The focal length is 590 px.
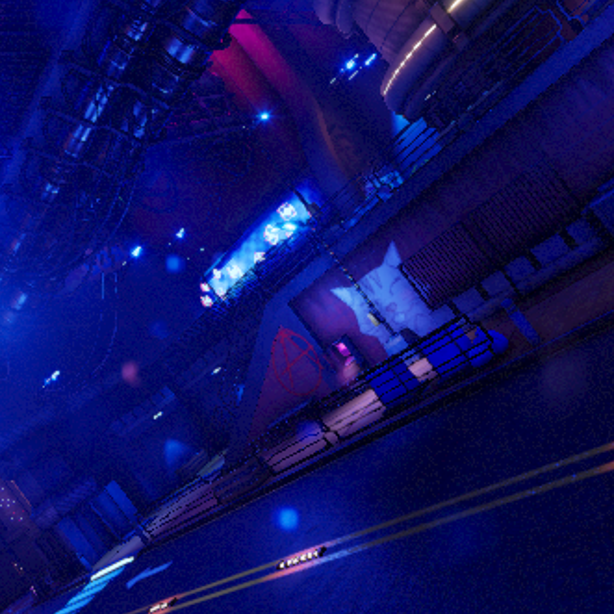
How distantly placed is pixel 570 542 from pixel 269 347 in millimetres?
17800

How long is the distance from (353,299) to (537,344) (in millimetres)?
9313

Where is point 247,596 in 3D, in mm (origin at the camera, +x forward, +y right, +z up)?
(10185, -1081, -5257)

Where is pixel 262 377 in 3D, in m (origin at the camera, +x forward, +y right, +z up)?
(24.05, -1.91, -2.96)

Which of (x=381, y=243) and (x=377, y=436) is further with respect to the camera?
(x=381, y=243)

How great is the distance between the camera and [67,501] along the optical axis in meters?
28.1

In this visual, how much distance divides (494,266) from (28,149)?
542 inches

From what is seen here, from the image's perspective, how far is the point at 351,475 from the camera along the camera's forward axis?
13.1 metres

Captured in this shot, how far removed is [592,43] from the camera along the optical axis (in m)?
15.9

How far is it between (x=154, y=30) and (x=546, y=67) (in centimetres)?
985

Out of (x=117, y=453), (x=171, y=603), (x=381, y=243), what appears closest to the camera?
(x=171, y=603)

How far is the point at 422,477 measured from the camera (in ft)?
33.7

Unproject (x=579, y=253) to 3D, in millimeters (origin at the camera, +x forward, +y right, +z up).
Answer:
(17055, 6992, 1269)

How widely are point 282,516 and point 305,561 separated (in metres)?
3.67

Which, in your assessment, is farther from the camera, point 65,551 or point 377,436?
point 65,551

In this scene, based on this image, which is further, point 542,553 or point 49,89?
point 49,89

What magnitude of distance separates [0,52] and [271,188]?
23.7m

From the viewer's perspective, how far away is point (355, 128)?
38.2 metres

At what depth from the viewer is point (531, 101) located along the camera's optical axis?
55.1 feet

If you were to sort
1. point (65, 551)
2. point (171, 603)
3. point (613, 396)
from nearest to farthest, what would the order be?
point (613, 396) → point (171, 603) → point (65, 551)

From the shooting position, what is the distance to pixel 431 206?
1907 centimetres

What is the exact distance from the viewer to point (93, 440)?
32575 mm

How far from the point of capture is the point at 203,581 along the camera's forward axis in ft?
42.1
